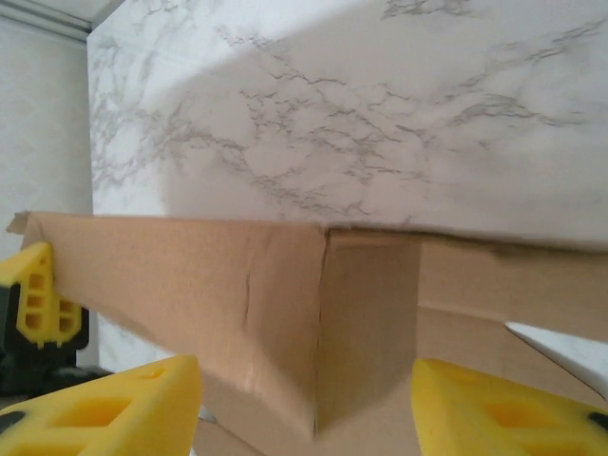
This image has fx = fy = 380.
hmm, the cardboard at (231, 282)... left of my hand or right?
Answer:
Left
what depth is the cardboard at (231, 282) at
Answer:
Approx. 0.113 metres
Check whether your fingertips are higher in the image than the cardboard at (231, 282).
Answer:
No
